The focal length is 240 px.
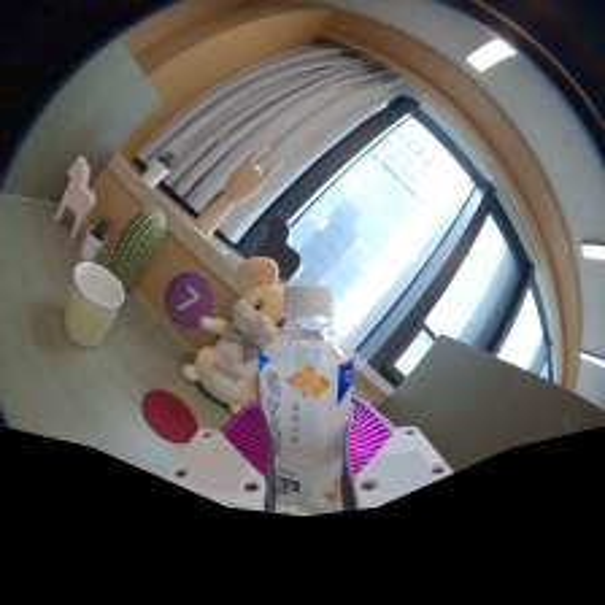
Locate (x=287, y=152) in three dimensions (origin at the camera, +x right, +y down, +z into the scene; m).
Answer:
(-0.058, -0.556, 0.754)

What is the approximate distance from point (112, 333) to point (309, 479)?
364 millimetres

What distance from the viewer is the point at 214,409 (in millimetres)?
359

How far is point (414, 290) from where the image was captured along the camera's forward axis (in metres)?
1.139

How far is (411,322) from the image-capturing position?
106.7 centimetres

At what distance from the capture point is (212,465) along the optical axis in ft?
0.228

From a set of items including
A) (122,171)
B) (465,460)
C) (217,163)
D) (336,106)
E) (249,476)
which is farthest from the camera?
(336,106)

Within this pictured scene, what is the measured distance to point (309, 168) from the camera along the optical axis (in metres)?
0.936

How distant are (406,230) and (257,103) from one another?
0.975 m

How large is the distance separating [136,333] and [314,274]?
895mm

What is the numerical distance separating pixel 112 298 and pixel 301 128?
863 mm

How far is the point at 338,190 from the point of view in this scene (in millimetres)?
1084

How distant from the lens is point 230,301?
462 mm

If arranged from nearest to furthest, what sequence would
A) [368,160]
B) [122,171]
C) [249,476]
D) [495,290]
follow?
[249,476] → [122,171] → [368,160] → [495,290]

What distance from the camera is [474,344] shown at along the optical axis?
4.160 feet

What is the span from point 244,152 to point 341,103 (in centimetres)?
51.4

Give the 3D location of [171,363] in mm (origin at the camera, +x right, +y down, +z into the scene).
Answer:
(-239, 111, 370)

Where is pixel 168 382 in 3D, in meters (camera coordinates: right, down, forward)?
(-0.218, 0.130, 0.321)

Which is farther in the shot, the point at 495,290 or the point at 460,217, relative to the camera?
the point at 495,290

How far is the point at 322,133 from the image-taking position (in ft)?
2.556

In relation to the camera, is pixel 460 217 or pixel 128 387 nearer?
pixel 128 387

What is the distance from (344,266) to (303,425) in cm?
109.7

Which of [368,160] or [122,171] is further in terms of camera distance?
[368,160]
